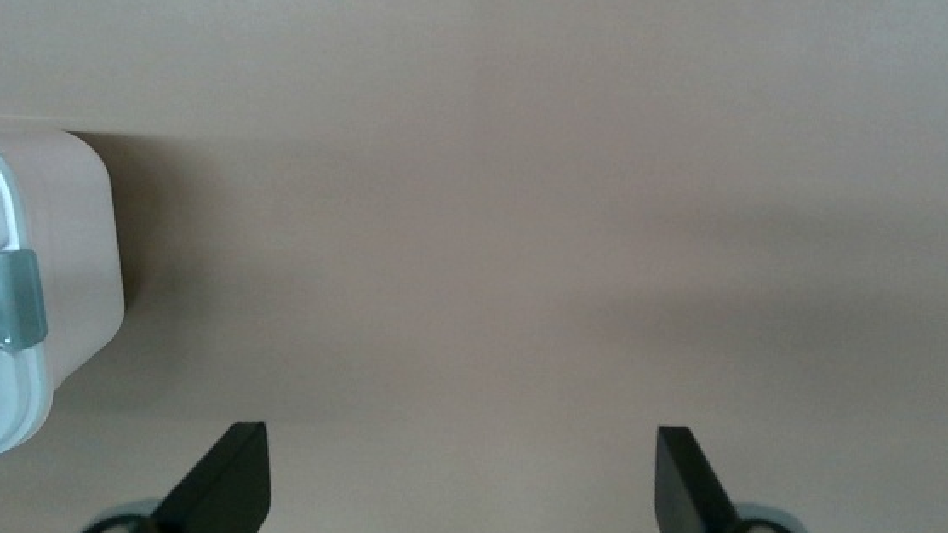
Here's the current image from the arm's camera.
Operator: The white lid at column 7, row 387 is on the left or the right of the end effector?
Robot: Left
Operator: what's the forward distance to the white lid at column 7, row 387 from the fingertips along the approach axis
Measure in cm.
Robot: 26 centimeters
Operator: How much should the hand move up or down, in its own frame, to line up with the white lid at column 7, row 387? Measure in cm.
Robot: Down 9 centimeters
